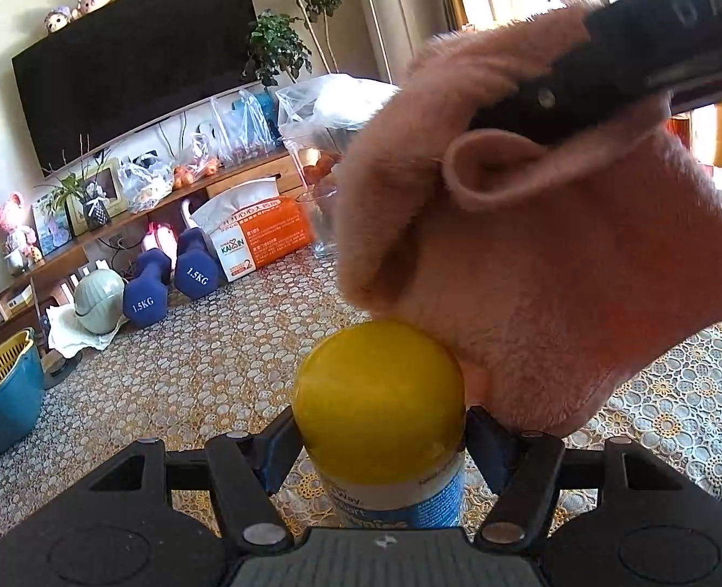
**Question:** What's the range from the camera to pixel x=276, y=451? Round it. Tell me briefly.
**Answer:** The camera is separated from pixel x=276, y=451 by 0.10 meters.

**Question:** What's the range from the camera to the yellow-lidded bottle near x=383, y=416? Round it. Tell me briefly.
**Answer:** The camera is separated from the yellow-lidded bottle near x=383, y=416 by 0.11 meters.

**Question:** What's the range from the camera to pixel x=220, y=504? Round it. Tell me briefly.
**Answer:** The camera is separated from pixel x=220, y=504 by 0.07 meters.

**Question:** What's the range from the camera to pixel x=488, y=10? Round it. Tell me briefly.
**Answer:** The camera is separated from pixel x=488, y=10 by 1.29 meters.

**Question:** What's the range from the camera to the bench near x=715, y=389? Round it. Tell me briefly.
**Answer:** The camera is separated from the bench near x=715, y=389 by 0.18 meters.

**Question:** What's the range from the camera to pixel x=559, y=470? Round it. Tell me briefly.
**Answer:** The camera is separated from pixel x=559, y=470 by 0.08 meters.

